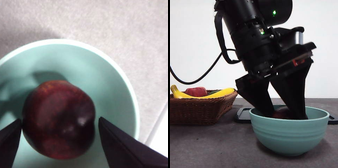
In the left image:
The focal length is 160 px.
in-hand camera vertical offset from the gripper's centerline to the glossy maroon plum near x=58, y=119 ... Up: 0.6in.
